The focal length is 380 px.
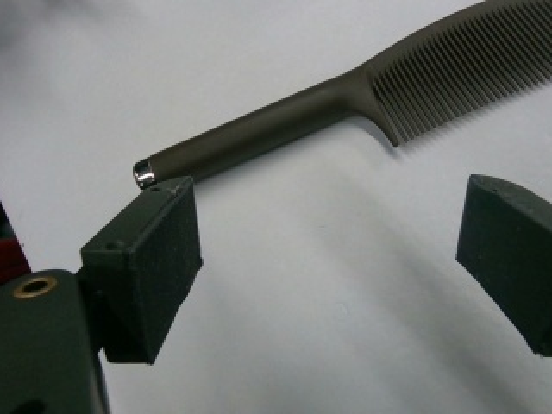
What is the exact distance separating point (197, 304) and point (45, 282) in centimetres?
9.3

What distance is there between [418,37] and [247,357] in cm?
15.8

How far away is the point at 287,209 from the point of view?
0.164 meters

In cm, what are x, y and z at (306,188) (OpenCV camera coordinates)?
(1.4, -0.8, 16.5)

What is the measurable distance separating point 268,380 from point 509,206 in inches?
3.98

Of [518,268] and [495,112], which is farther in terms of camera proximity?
[495,112]

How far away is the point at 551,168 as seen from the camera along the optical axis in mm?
132

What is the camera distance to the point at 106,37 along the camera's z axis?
0.274 m

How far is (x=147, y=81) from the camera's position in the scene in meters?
0.236

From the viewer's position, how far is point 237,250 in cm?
16.4

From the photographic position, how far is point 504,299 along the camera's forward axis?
8.3 centimetres

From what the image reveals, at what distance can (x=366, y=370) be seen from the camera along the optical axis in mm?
126

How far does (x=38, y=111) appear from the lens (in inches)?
10.35

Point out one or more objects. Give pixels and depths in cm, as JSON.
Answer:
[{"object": "comb", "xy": [387, 99], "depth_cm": 16.2}]

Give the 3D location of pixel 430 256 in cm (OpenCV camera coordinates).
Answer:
(5.7, 1.8, 13.5)

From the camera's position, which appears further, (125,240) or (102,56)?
(102,56)

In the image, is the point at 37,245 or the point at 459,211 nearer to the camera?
the point at 459,211

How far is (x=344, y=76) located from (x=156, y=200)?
11.3 centimetres
